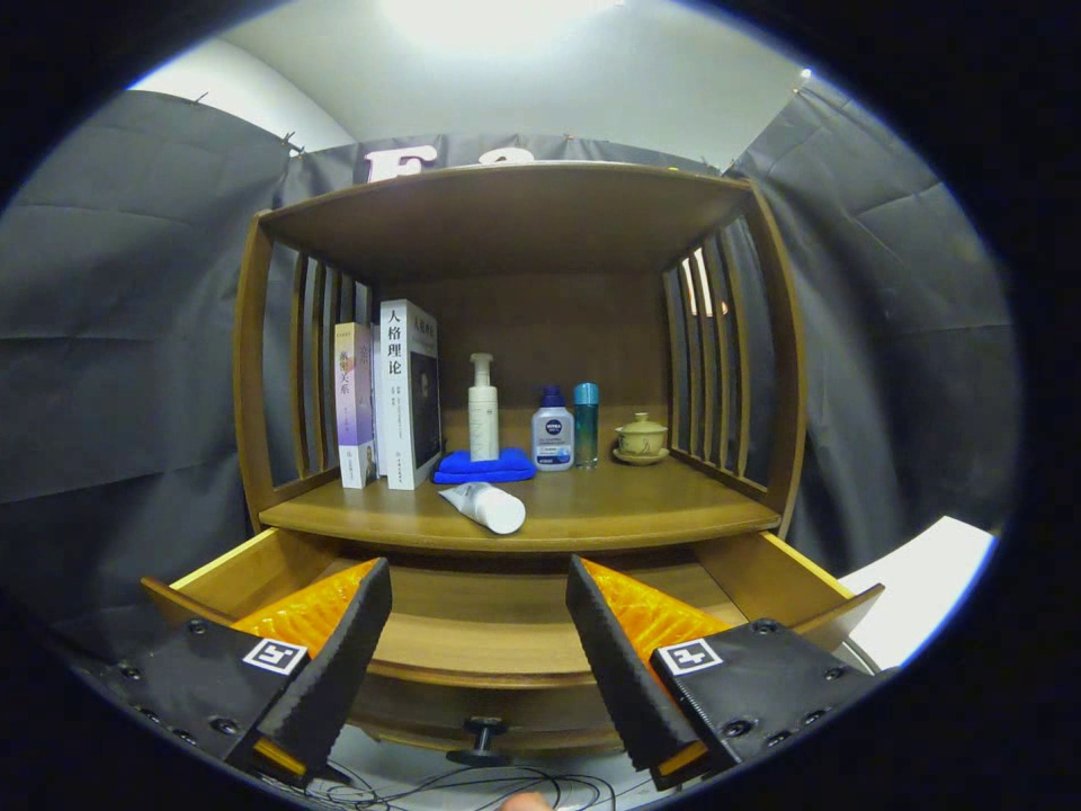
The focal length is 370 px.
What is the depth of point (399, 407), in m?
0.44
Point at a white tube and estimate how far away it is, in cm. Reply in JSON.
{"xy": [475, 497], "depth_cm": 32.3}
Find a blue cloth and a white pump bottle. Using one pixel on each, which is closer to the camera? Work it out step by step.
Blue cloth: at (510, 469), depth ≈ 47.1 cm
White pump bottle: at (481, 392), depth ≈ 52.2 cm
Compare the depths: 47.1 < 52.2
Answer: blue cloth
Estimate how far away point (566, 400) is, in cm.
60.4
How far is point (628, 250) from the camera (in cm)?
46.5
